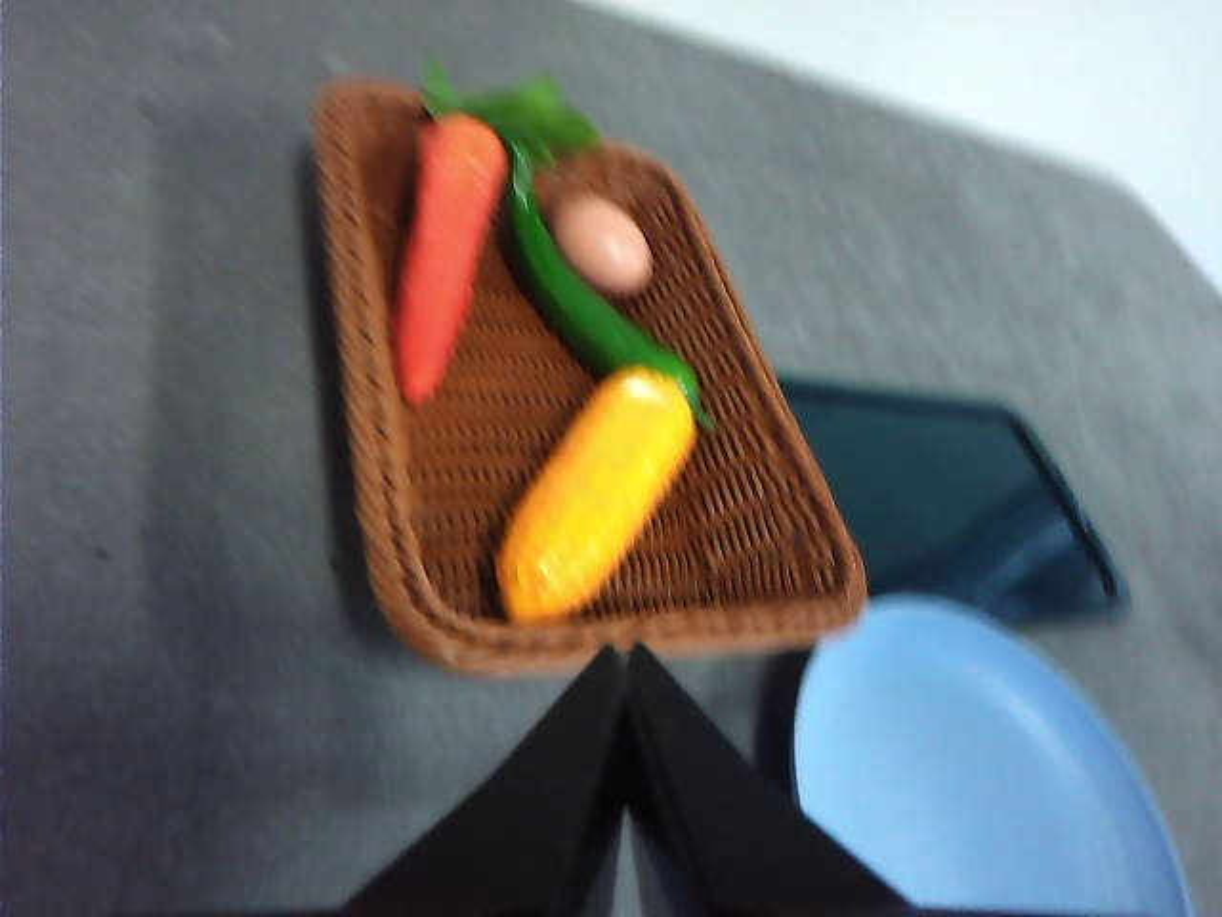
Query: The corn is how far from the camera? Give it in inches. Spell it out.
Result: thirteen inches
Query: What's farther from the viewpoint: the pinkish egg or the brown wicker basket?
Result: the pinkish egg
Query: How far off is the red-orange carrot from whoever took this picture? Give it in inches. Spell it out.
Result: fifteen inches
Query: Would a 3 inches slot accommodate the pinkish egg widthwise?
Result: yes
